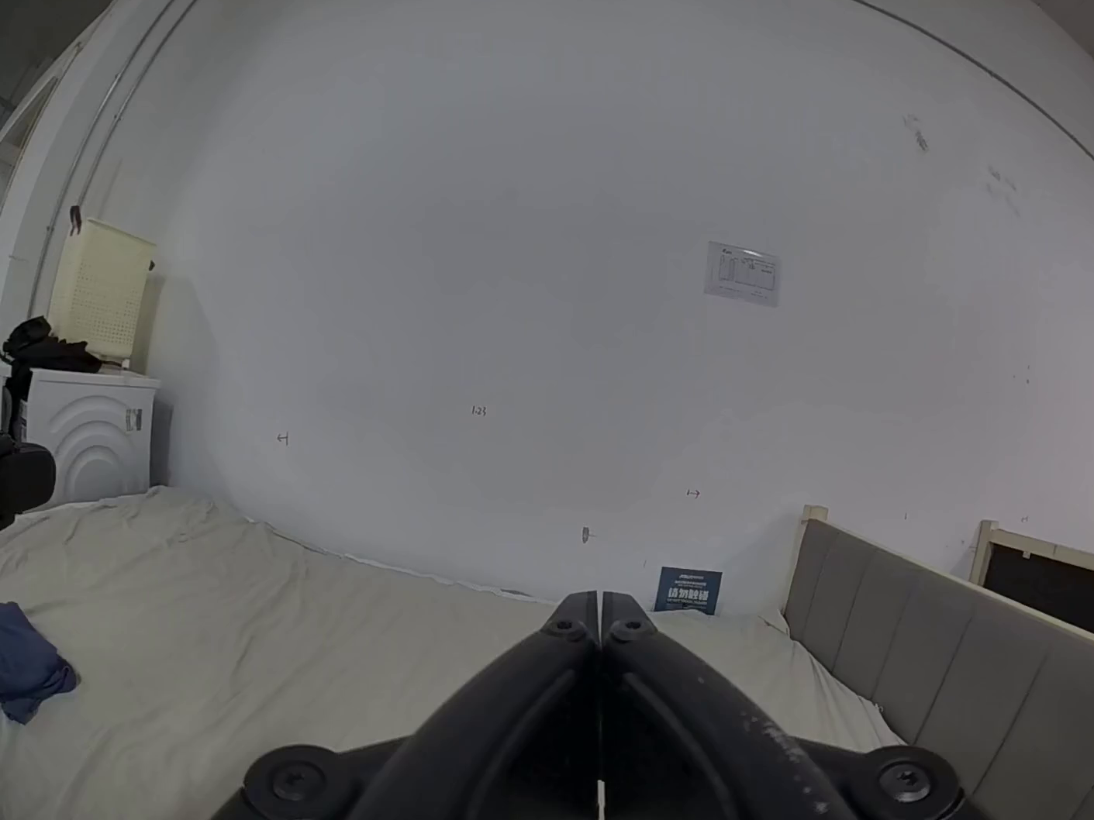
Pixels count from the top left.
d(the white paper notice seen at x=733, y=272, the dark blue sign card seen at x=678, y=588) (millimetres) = 911
